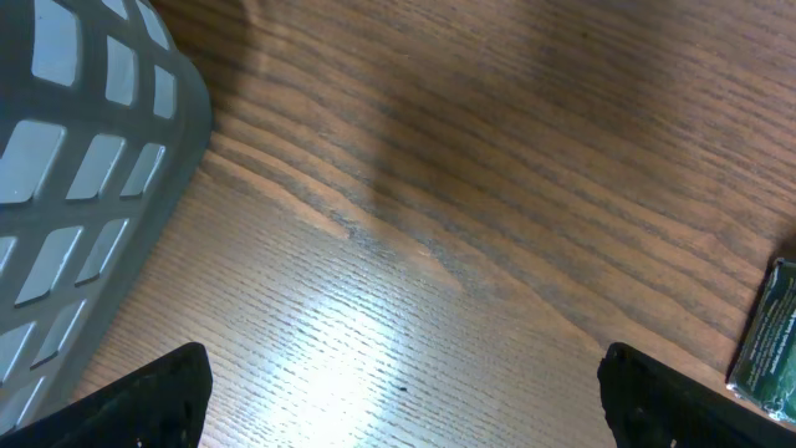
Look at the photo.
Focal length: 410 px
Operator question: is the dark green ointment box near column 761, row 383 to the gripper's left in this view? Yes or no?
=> no
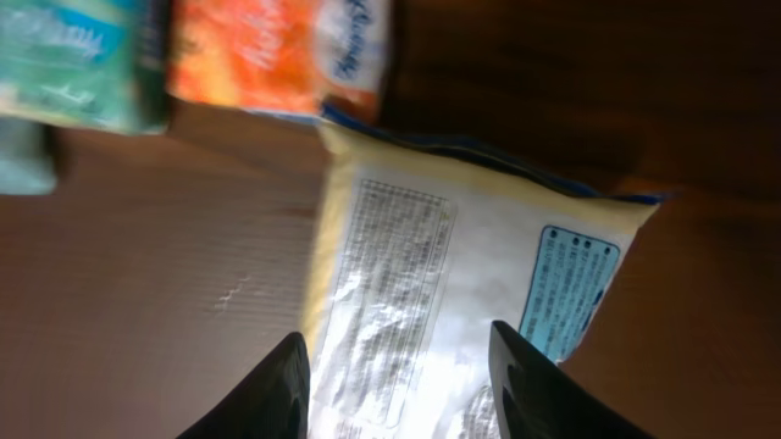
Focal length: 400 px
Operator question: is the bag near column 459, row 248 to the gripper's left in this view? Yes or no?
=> no
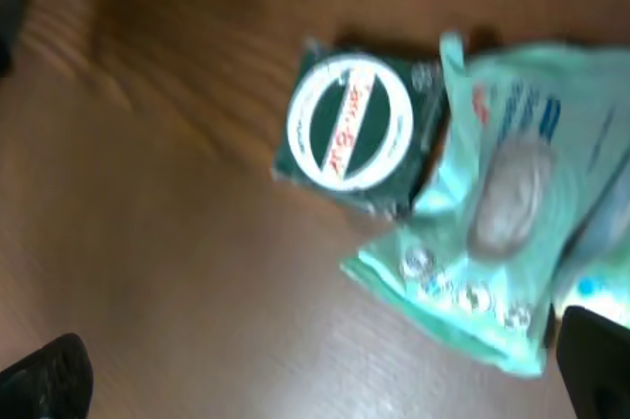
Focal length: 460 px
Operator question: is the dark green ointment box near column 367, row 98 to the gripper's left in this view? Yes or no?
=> no
